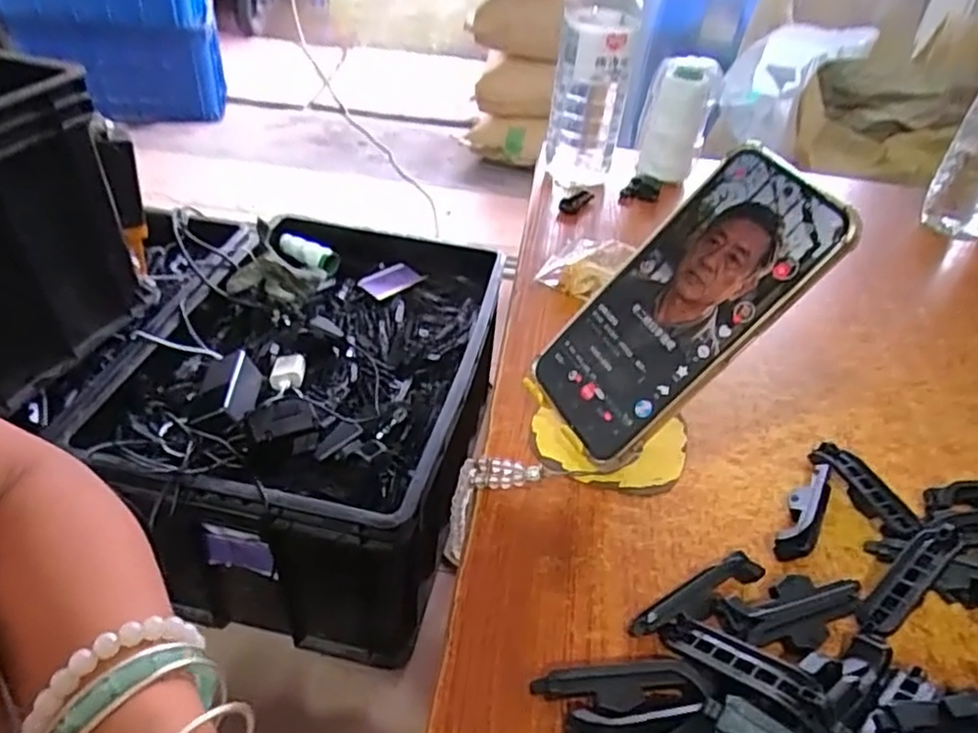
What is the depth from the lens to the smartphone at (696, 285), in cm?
34.7
